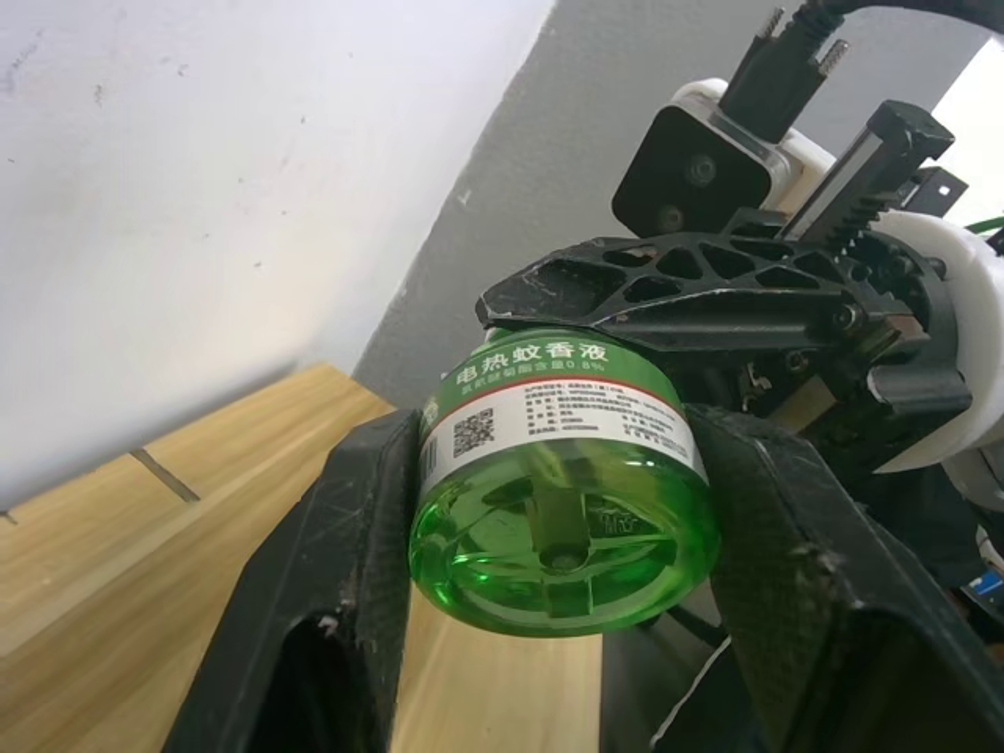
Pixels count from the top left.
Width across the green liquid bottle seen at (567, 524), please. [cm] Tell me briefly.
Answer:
The estimated width of the green liquid bottle seen at (567, 524) is 3.7 cm.
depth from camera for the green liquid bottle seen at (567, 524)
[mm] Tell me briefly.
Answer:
The green liquid bottle seen at (567, 524) appears at a camera distance of 78 mm.
